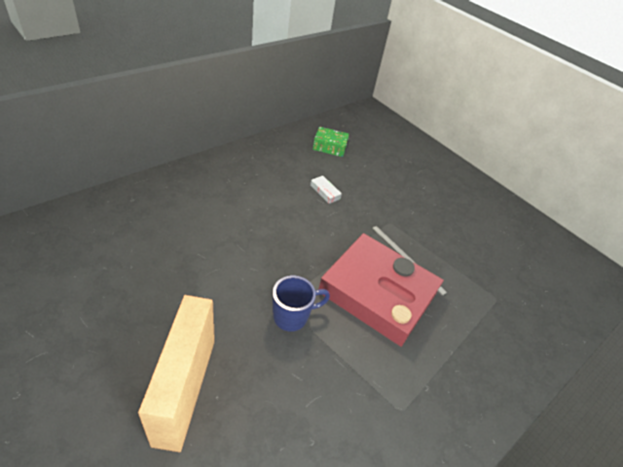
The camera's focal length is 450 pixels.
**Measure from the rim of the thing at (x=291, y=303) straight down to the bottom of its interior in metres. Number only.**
0.08

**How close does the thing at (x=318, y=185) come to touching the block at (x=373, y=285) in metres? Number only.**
0.17

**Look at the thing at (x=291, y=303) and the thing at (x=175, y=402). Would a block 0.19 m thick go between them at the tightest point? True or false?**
false

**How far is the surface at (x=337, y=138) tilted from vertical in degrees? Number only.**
89

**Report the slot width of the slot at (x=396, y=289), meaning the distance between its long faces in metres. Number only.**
0.03

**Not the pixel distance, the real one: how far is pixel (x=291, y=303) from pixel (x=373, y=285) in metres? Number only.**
0.18

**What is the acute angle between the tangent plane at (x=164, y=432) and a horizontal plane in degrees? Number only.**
90

